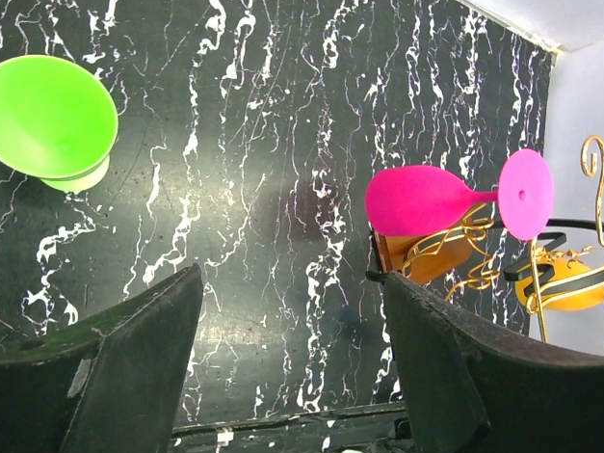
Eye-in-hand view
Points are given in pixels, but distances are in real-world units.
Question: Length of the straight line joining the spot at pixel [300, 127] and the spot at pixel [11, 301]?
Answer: They're about 39.3 centimetres apart.

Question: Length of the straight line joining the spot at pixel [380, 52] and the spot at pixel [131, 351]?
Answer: They're about 61.2 centimetres apart.

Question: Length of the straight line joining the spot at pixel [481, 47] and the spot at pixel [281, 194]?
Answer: They're about 49.9 centimetres apart.

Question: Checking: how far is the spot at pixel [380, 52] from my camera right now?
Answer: About 59.3 centimetres.

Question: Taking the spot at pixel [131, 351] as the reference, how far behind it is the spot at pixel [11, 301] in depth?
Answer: It's 28.6 centimetres deeper.

